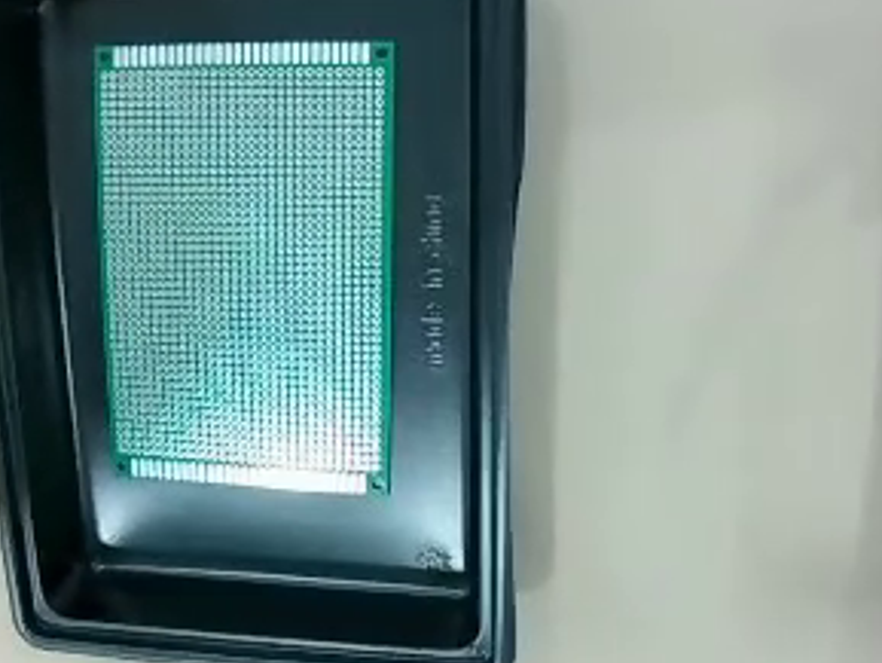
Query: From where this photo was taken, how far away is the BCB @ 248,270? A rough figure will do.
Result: about 28 centimetres
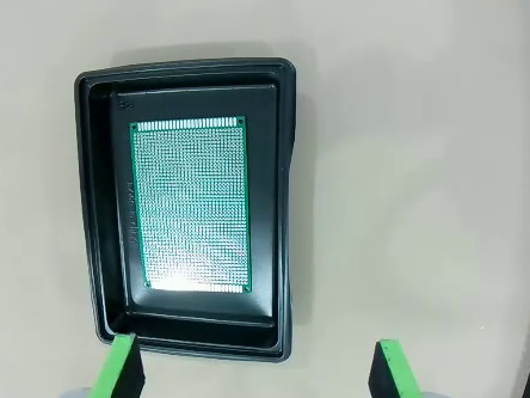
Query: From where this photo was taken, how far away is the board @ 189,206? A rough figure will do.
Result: about 29 centimetres
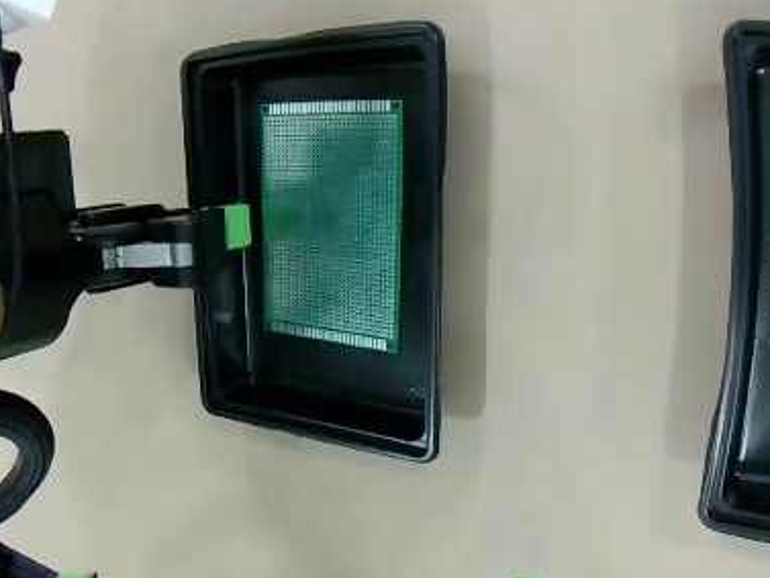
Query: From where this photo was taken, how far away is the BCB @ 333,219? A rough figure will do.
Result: about 35 centimetres
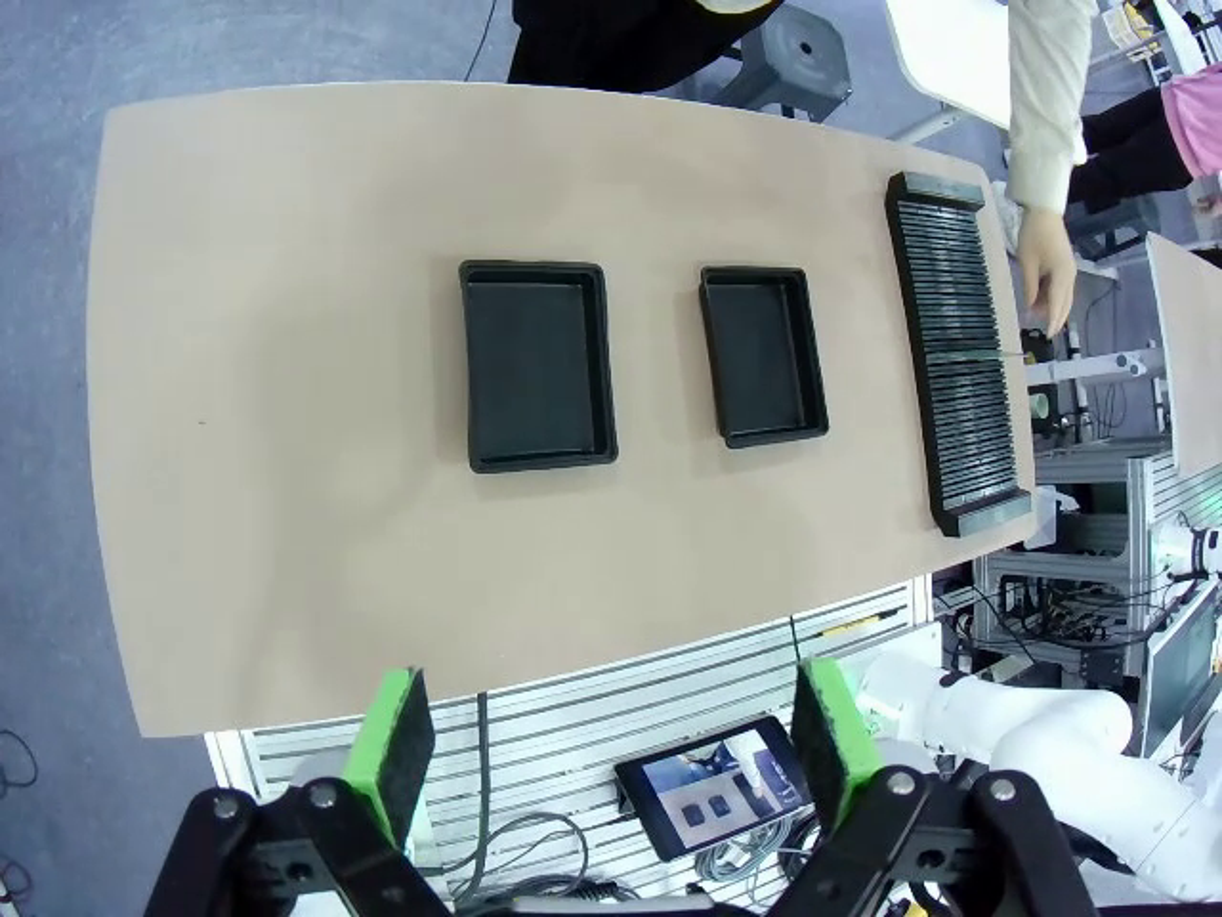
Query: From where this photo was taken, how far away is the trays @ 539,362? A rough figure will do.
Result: about 64 centimetres
